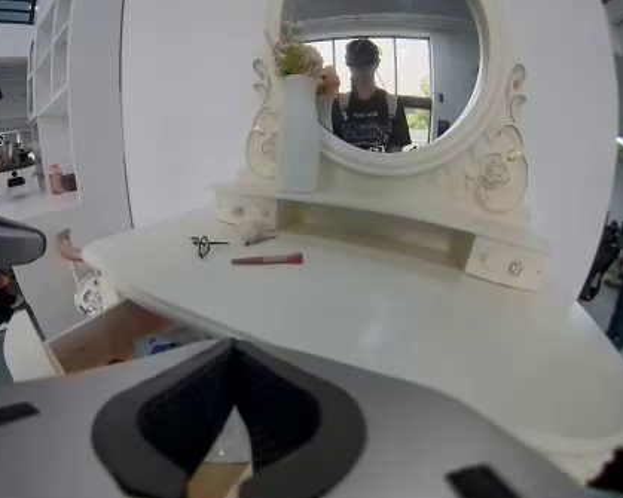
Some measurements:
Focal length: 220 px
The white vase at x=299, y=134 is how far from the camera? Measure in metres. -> Around 0.421 metres.
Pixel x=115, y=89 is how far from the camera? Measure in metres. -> Around 0.589 metres.
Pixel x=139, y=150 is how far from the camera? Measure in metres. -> Around 0.705 metres.
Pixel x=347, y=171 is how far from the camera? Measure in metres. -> Around 0.509 metres.
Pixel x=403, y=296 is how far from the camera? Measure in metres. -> Around 0.324 metres.
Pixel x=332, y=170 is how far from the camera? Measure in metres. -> Around 0.516 metres.
